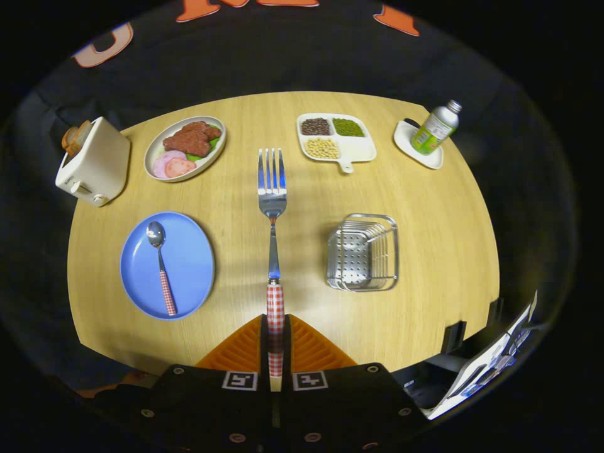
Find the distance between the blue plate located at (195, 251) and the camera. Give it in inches. Answer in a sentence.
Answer: The camera is separated from the blue plate located at (195, 251) by 11.9 inches.
What depth does the camera see the table located at (435, 302) at in inches? Answer in a sentence.
Answer: The range from the camera to the table located at (435, 302) is 11.4 inches.
I'd like to know how much farther the point at (170, 177) is than the spoon located at (162, 267) from where the camera is. Give it in inches. Answer in a sentence.
Answer: From the camera, the point at (170, 177) is more distant than the spoon located at (162, 267) by 2.2 inches.
How far does the camera sit from the point at (296, 376) in inches? Answer in a sentence.
Answer: The estimated depth of the point at (296, 376) from the camera is 2.4 inches.
Report the depth value at the point at (185, 267). Give it in inches. Answer in a sentence.
Answer: In camera coordinates, the point at (185, 267) has a depth of 11.7 inches.
